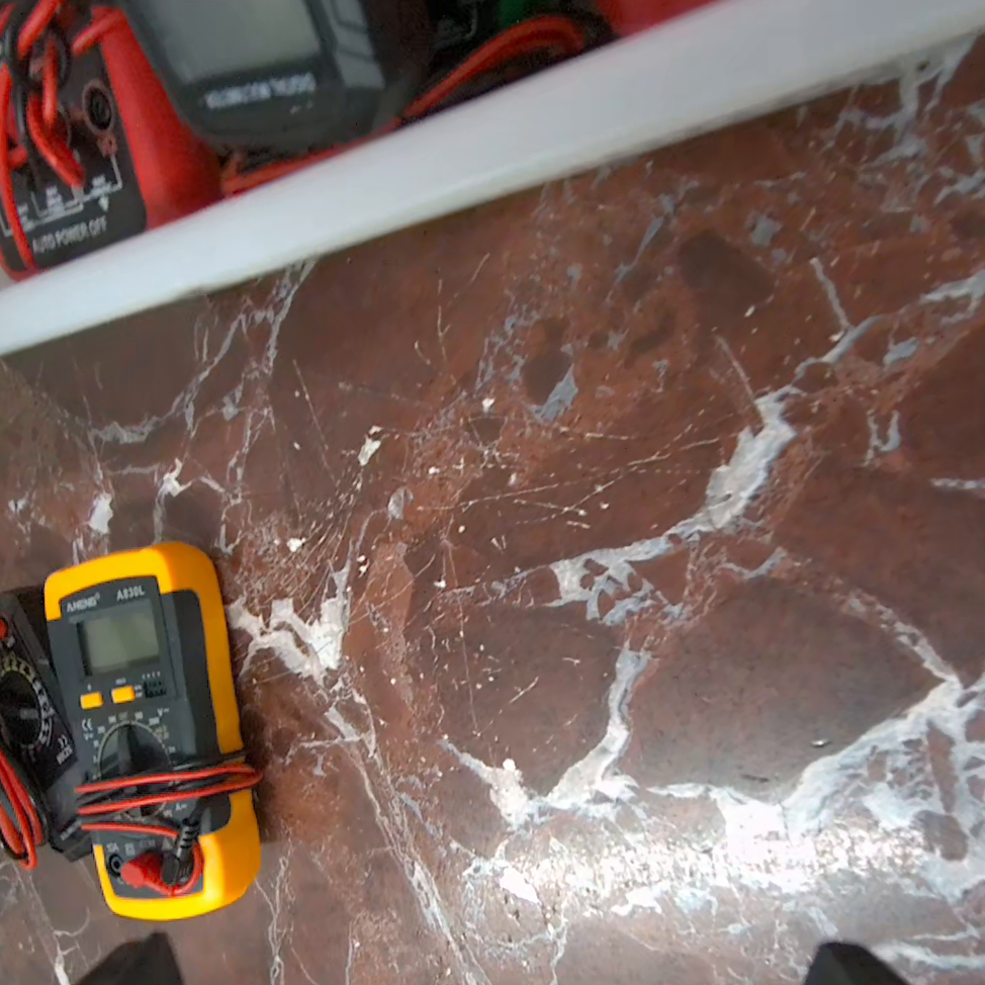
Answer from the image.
To bring the yellow-cased multimeter seen at (140, 646) into the middle of the view after focusing on the black multimeter seen at (288, 57), should I tell the operator to pan right or left?
A) right
B) left
B

If a depth cutoff kept only the closer of the yellow-cased multimeter seen at (140, 646) and the black multimeter seen at (288, 57), would the yellow-cased multimeter seen at (140, 646) be kept?
A) no
B) yes
A

If the goal is to get the black multimeter seen at (288, 57) farther from the photo's vertical midline, should I tap its left or right side?
A) right
B) left
A

Which way, right or left, is the correct direction to pan the camera to centre the yellow-cased multimeter seen at (140, 646)?
A) right
B) left
B

Which of the image's two halves, left or right, should you print if you want the part of the white perforated basket seen at (706, 53) in the print?
A) left
B) right
B

